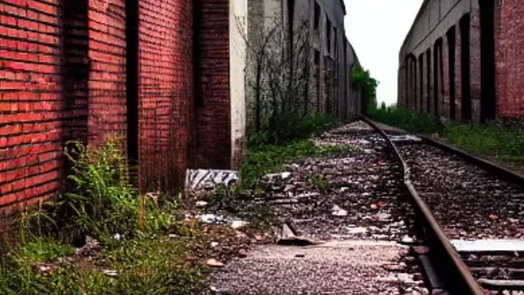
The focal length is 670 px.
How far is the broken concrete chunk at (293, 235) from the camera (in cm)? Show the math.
Endpoints: (280, 231), (317, 243)
True span ≈ 27.6 cm
Span in pixels = √((317 − 280)² + (243 − 231)²) = 39 px
Depth = focal length × true span ÷ span in pixels = 670 × 27.6 ÷ 39 = 474.2 cm
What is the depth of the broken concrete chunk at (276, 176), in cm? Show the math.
Endpoints: (264, 177), (291, 173)
True span ≈ 34.5 cm
Span in pixels = √((291 − 264)² + (177 − 173)²) = 27 px
Depth = focal length × true span ÷ span in pixels = 670 × 34.5 ÷ 27 = 856.1 cm
